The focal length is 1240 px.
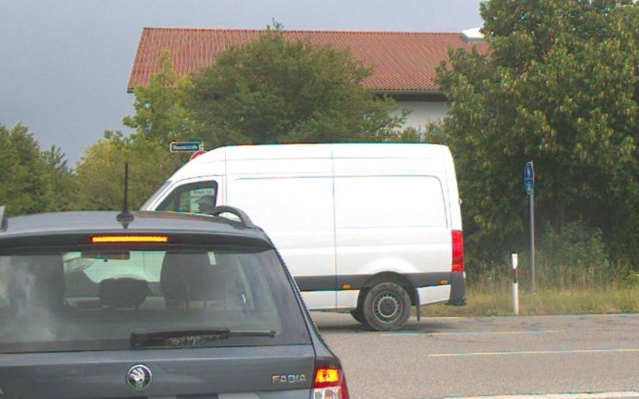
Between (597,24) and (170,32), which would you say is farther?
(170,32)

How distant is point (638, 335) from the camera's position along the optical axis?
53.3 ft

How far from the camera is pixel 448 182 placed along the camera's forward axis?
59.1ft

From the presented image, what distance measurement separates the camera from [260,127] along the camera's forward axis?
36.9m

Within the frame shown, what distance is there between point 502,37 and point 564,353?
19.6 m

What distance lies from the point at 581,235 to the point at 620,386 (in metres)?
20.0

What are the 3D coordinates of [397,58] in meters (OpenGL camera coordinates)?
(3.32, 5.73, -52.88)

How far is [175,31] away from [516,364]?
47.5m

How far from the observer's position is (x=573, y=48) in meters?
30.4

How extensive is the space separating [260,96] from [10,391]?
104ft

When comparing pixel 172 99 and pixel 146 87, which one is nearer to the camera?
pixel 172 99

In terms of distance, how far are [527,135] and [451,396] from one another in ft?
62.9

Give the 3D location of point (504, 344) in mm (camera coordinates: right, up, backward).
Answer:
(2289, -1704, -15166)

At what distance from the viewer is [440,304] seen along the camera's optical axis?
58.5 feet

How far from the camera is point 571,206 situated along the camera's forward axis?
32672 millimetres

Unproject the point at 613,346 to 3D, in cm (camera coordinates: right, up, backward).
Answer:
(350, -168, -1460)

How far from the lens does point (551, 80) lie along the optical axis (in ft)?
93.2

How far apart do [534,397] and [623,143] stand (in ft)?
62.8

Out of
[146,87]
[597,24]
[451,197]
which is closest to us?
[451,197]

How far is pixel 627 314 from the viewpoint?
2065 centimetres

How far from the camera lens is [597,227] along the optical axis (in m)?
32.8

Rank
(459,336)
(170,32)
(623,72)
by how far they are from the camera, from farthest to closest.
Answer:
1. (170,32)
2. (623,72)
3. (459,336)

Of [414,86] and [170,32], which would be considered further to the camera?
[170,32]
